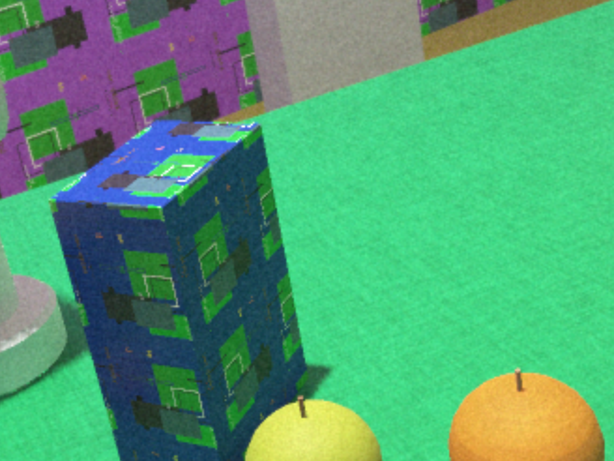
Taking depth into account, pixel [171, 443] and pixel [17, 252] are 13in apart.
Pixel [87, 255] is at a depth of 21in.
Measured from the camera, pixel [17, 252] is 34in away.
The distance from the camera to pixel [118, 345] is 22in.
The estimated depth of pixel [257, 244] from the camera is 23in.
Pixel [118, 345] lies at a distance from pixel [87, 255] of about 2in.
